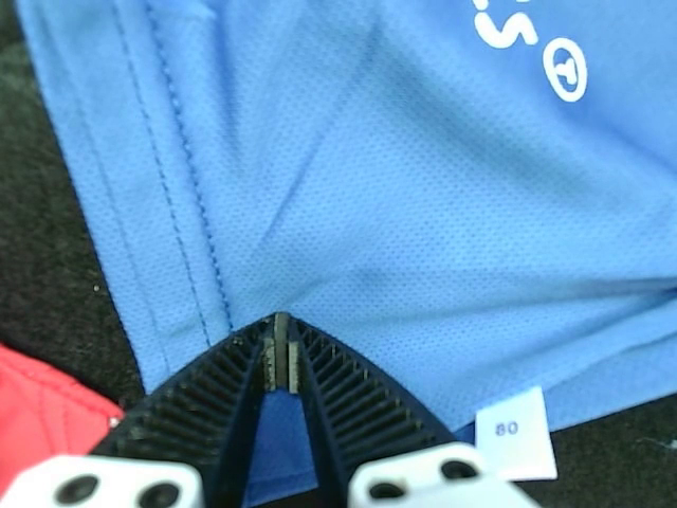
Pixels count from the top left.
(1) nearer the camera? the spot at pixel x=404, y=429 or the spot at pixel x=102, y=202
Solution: the spot at pixel x=404, y=429
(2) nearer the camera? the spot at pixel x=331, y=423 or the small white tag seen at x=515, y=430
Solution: the spot at pixel x=331, y=423
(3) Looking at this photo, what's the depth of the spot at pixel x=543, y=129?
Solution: 122 millimetres
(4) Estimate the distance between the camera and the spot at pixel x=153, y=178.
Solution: 120 millimetres
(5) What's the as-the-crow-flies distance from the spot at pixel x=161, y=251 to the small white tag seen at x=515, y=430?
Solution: 109 millimetres
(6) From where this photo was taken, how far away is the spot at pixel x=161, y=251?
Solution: 123 millimetres
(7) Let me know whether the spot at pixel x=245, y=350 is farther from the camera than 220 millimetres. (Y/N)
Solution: N
